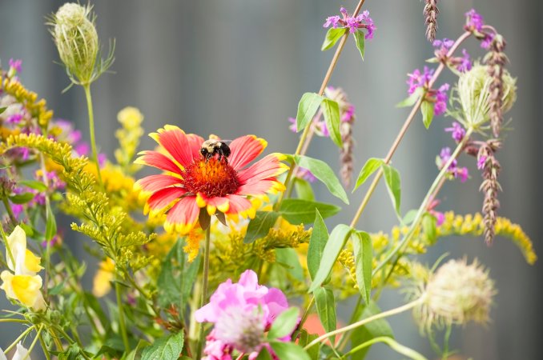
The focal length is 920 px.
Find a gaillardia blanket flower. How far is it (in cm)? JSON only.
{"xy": [207, 178], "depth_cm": 42.0}
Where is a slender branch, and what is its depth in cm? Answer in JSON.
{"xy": [366, 322], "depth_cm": 39.9}
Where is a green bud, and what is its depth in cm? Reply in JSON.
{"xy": [76, 41], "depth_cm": 47.3}
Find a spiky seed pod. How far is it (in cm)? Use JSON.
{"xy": [489, 188], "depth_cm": 42.6}
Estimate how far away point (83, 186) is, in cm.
42.5
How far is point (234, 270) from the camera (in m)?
0.477
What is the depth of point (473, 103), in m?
0.456
